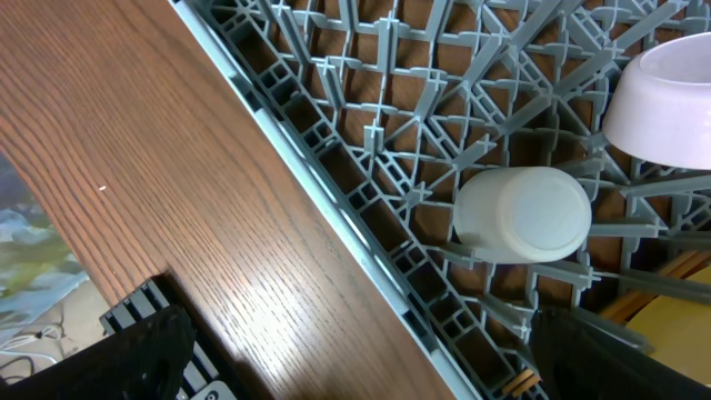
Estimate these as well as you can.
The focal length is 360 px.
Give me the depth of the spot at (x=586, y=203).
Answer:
21.2 cm
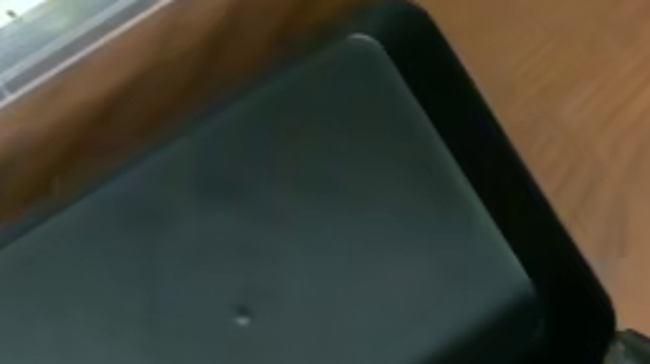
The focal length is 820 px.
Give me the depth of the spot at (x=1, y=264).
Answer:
35.1 cm
